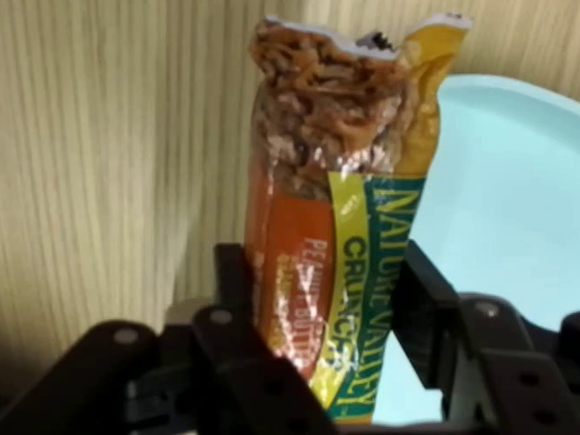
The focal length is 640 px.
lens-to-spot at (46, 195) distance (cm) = 22.0
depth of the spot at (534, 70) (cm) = 24.2
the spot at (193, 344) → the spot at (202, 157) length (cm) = 11.6
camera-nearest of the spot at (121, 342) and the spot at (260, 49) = spot at (121, 342)
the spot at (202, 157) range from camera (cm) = 22.8
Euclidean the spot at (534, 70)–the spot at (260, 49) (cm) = 13.6
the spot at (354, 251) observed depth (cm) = 14.7
